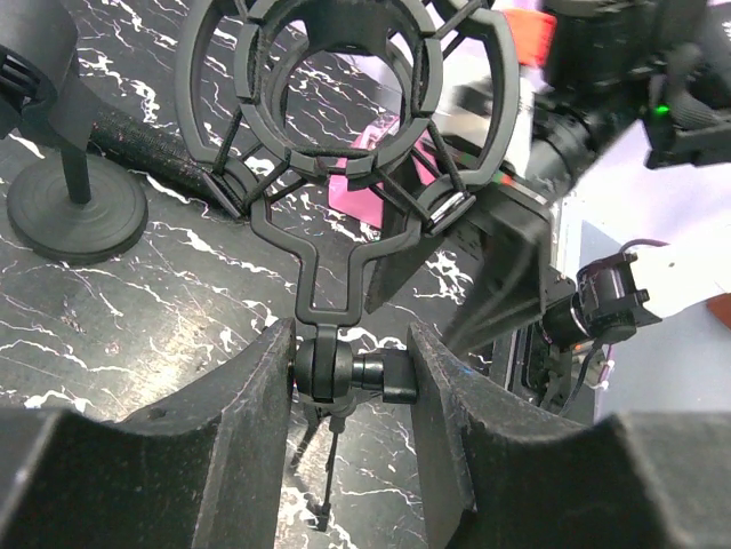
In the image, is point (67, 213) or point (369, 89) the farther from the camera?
point (369, 89)

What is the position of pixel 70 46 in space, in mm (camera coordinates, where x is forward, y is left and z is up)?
(220, 143, 115)

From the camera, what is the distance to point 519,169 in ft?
0.753

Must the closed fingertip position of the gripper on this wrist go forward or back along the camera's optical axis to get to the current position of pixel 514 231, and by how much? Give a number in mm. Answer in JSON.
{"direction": "forward", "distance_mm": 58}

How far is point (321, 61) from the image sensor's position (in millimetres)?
637

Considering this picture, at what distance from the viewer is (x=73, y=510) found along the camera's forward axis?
0.029 meters

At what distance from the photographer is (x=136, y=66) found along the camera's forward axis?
0.499 meters

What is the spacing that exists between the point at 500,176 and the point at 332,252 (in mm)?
305

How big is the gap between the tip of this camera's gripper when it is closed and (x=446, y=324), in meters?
0.400

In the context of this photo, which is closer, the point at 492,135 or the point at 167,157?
the point at 492,135

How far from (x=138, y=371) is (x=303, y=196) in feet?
0.847

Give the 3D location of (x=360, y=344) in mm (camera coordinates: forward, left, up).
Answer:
(473, -3, -70)

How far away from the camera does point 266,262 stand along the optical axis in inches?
18.37

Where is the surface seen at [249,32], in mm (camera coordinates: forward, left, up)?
(121, 29, 67)

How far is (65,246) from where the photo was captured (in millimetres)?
376

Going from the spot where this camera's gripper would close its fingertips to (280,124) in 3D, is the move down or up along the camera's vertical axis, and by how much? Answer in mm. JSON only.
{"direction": "up", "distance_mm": 64}

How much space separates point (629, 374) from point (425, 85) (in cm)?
66.4

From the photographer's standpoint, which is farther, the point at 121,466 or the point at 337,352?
the point at 337,352

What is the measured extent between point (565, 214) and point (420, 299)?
360mm

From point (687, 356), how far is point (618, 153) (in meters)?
0.346

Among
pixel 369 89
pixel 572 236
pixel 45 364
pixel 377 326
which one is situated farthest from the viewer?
pixel 572 236

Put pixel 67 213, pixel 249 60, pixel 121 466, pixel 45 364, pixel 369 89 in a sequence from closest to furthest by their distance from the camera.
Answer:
pixel 121 466 < pixel 249 60 < pixel 45 364 < pixel 67 213 < pixel 369 89

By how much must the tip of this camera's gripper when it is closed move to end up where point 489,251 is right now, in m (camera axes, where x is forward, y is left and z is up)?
(0.079, -0.069, 0.032)

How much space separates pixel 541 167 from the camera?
0.240m

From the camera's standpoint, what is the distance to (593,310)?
0.496m

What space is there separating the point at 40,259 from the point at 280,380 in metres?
0.383

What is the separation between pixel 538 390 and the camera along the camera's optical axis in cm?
54.4
